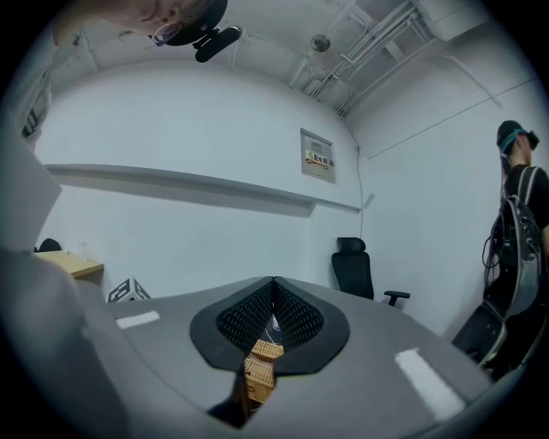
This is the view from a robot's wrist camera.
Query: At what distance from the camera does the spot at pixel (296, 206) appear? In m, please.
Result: About 1.163 m.
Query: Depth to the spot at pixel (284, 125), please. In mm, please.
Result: About 1069 mm from the camera.
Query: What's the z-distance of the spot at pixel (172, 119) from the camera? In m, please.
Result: 0.677 m or so.
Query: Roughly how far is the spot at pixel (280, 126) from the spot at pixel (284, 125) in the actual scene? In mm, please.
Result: About 45 mm apart.
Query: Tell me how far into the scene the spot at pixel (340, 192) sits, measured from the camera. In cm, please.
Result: The camera is 120.8 cm from the spot at pixel (340, 192).
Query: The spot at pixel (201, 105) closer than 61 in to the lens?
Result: yes
